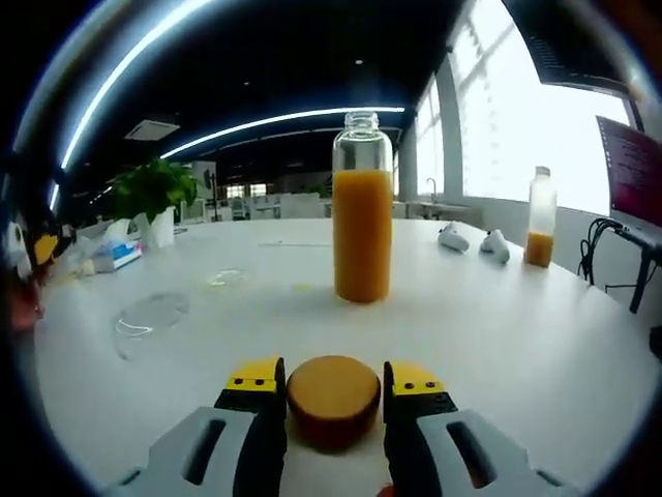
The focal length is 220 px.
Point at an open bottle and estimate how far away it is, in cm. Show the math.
Pixel: (362, 209)
Opposite edges: (332, 207), (392, 207)
Size in the image = 392 - 332 = 60 px
Actual size ~ 6.4 cm
Distance = focal length * actual size / size in the image = 220 * 6.4 / 60 = 23.5 cm
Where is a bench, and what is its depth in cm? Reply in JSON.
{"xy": [517, 342], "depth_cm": 14.7}
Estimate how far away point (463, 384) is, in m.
0.119
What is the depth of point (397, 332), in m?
0.191
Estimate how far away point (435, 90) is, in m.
2.223
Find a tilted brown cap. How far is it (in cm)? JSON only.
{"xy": [333, 399], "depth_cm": 8.4}
